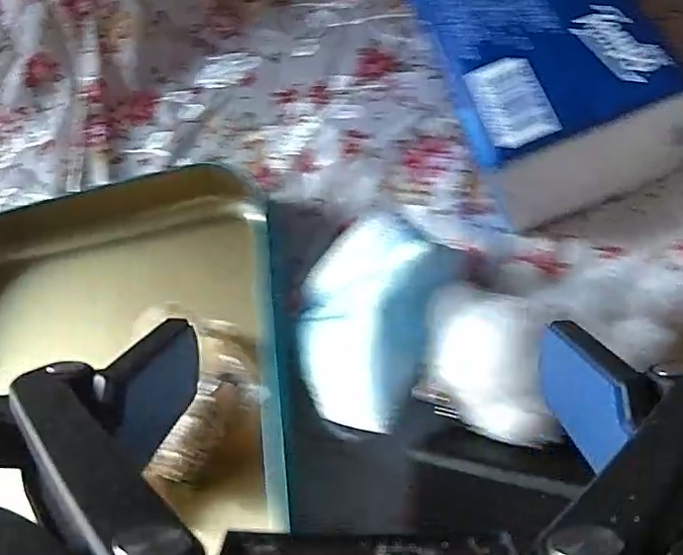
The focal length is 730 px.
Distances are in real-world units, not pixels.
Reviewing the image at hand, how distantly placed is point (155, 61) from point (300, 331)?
22.1cm

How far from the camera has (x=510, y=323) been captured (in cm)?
23.4

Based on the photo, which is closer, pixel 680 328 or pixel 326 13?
pixel 680 328

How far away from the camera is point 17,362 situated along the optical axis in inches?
13.61

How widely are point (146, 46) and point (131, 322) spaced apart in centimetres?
17.8

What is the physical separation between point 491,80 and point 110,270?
0.209 meters

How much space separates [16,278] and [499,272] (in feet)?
0.827

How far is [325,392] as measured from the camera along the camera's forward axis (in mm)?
265

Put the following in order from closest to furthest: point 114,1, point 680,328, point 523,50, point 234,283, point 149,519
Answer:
1. point 149,519
2. point 680,328
3. point 523,50
4. point 234,283
5. point 114,1

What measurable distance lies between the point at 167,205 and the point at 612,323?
22.3 cm

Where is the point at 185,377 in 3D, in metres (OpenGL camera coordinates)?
(-0.027, -0.018, -0.126)

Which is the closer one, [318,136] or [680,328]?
[680,328]

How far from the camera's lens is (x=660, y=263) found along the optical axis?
11.26 inches

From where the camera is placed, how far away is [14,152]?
1.418 feet

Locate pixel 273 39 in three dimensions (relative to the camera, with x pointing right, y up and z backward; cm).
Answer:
(-4.1, 14.0, -42.1)

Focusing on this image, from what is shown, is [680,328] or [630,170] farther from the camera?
[630,170]

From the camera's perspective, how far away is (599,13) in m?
0.282

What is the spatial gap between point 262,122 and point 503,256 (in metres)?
0.153

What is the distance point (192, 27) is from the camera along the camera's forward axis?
0.425 metres

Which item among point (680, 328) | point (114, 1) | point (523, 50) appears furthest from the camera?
point (114, 1)

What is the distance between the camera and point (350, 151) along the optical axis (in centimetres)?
36.2

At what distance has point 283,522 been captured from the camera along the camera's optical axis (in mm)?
244

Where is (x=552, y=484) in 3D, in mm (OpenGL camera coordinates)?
(63, -64, -213)
